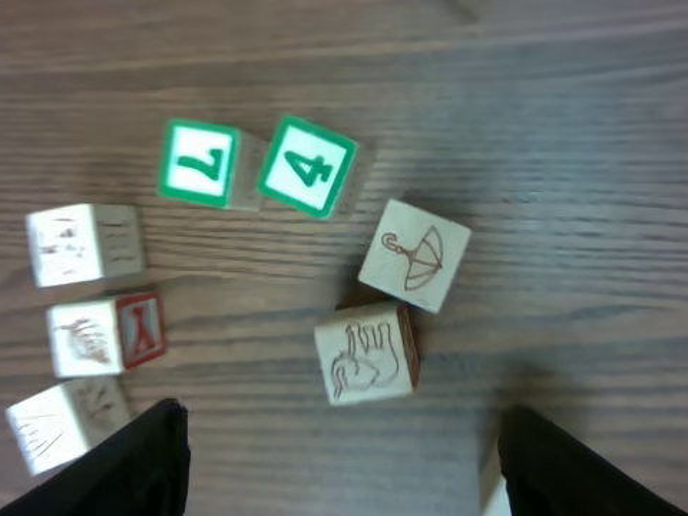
Ignoring left and right, is the animal-picture cube at <367, 360> up or down from the umbrella cube at <416, 254> in the picture? -> down
Is the umbrella cube at <416, 254> to the right or left of the gripper in the image? -> right
